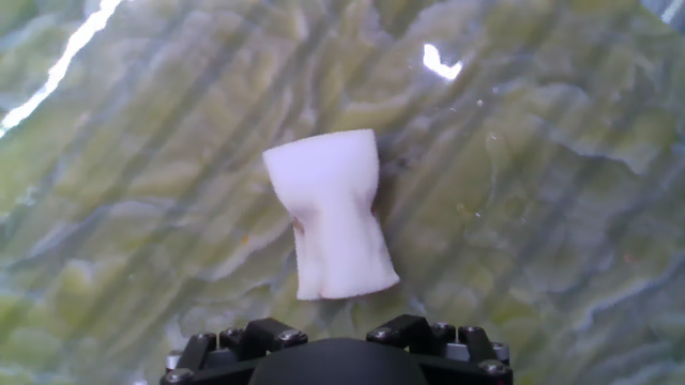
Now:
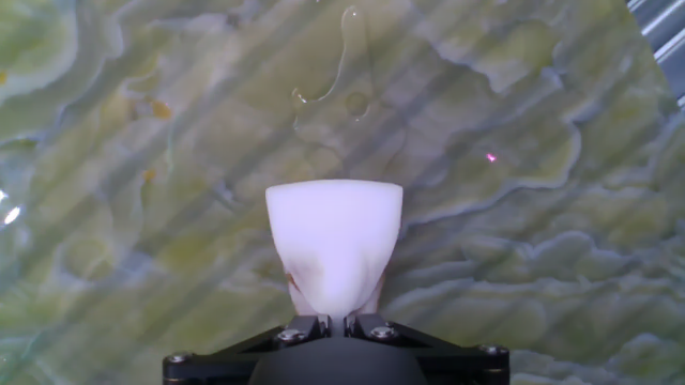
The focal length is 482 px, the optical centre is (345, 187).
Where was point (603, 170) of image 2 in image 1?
out of view
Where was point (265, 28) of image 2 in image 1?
[428, 163]
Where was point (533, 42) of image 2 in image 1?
[655, 125]
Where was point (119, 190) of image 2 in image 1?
[333, 317]
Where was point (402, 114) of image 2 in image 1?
[558, 209]
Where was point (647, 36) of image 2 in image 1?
out of view
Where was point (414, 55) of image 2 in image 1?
[554, 157]
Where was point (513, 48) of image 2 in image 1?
[639, 134]
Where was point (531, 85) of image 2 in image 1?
[667, 160]
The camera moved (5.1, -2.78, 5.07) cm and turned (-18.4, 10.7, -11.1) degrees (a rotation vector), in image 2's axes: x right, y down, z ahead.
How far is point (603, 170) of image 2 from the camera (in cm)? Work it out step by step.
In image 1: out of view, so can't triangulate
Depth ≈ 32.2 cm
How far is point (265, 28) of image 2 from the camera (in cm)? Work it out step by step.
In image 1: (428, 163)
Lens distortion: small
Without the rotation = (428, 163) rotated by (18.4, -10.7, 11.1) degrees = (358, 11)
Disparity in x = 358 - 265 = 93 px
Pixels from centre = 358 - 345 = 13 px
Depth = (focal length × move right - pixels from centre × move ahead) / disparity = (482 × 5.1 - 13 × 5.07) / 93 = (2458.2 - 65.91) / 93 = 2392.29 / 93 = 25.7 cm
